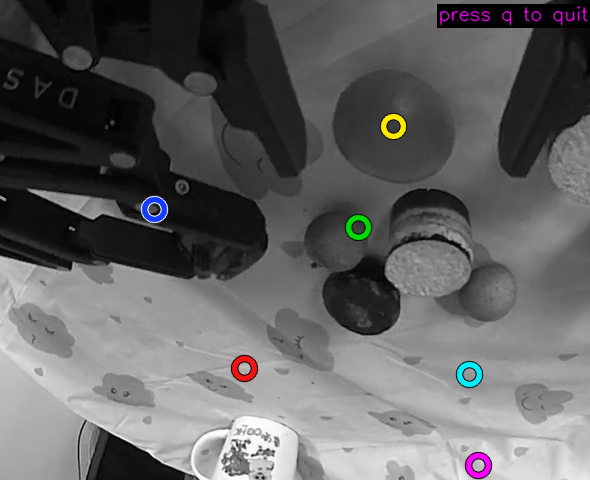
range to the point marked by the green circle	0.180 m.
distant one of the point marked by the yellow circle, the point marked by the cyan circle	The point marked by the cyan circle.
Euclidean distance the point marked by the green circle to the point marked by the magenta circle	0.307 m.
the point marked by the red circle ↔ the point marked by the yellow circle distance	0.279 m.
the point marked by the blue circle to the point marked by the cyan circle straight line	0.230 m.
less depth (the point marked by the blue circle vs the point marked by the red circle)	The point marked by the blue circle.
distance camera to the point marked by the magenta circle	0.346 m.
